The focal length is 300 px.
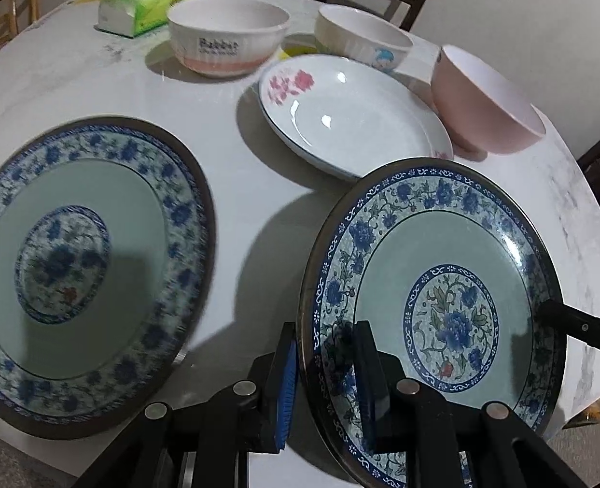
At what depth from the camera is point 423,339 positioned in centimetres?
13.8

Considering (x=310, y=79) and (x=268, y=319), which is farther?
(x=310, y=79)

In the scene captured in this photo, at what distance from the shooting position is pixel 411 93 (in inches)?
10.16

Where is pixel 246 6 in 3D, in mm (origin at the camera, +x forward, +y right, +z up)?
(235, -63, 249)

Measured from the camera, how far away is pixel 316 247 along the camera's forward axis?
4.80 inches

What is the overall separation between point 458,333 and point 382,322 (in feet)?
0.17

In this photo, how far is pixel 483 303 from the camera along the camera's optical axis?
155 millimetres

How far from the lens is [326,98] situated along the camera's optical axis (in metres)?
0.26

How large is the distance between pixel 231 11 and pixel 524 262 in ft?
1.16

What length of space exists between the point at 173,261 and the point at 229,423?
102mm

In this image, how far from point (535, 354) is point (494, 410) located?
14.0 cm

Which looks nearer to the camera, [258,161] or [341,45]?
[258,161]

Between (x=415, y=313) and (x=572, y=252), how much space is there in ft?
1.10

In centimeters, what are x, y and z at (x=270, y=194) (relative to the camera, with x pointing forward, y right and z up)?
(19.1, -2.0, 3.2)

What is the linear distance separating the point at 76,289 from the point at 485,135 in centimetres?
34.5

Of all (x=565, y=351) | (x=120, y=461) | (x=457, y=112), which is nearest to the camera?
(x=120, y=461)

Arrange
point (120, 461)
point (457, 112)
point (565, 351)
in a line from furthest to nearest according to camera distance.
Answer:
point (457, 112), point (565, 351), point (120, 461)

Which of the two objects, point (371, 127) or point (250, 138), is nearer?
point (250, 138)

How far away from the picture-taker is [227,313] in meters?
0.15

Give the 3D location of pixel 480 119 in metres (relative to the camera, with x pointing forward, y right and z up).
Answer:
(0.223, 0.166, 0.119)

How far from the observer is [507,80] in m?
0.27

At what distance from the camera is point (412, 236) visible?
0.15 meters

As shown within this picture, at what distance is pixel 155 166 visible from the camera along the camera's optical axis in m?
0.16
